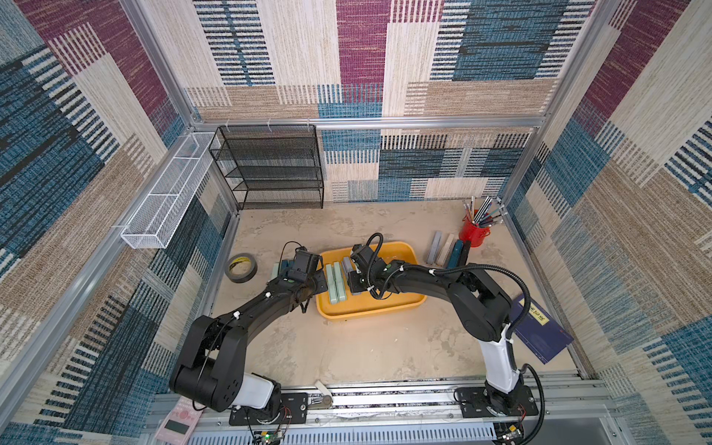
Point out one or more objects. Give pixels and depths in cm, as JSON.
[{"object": "black wire mesh shelf", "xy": [263, 166], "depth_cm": 111.0}, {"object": "black yellow tape roll", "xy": [240, 269], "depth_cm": 103.1}, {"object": "white wire mesh basket", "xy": [155, 221], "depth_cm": 72.1}]
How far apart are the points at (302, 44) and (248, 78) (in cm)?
19.9
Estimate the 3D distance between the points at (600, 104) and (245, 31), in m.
0.976
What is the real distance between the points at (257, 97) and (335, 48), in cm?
29.1
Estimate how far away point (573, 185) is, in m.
0.863
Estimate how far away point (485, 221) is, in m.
1.043
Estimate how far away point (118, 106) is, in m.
0.671
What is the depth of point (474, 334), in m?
0.555
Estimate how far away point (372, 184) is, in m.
1.197
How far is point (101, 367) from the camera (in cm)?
61.7
